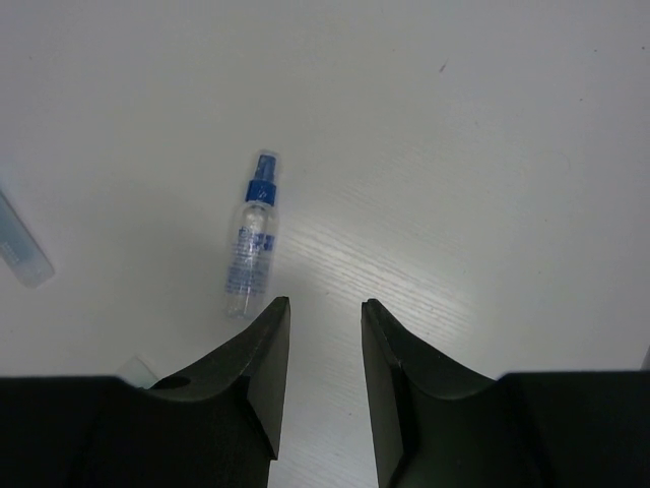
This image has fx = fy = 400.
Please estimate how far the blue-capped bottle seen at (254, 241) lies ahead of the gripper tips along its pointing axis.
4.7 in
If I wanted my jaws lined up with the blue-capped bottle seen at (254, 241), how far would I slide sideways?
Left 2.1 in
